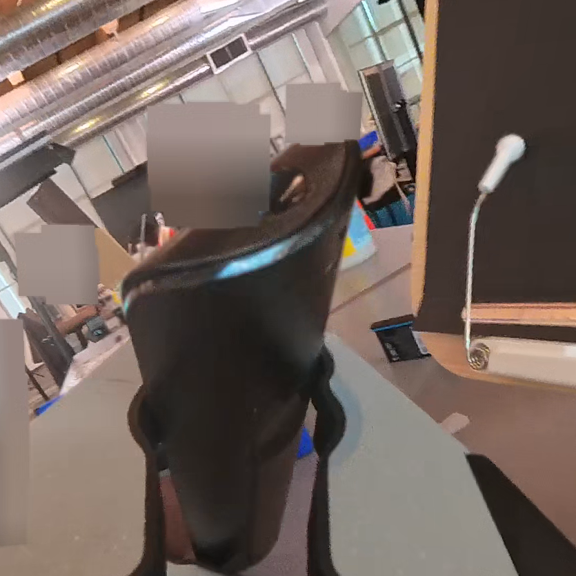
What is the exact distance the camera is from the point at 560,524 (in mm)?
256

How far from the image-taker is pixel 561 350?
0.210 meters

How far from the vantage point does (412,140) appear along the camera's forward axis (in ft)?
7.103

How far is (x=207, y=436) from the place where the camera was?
105 mm
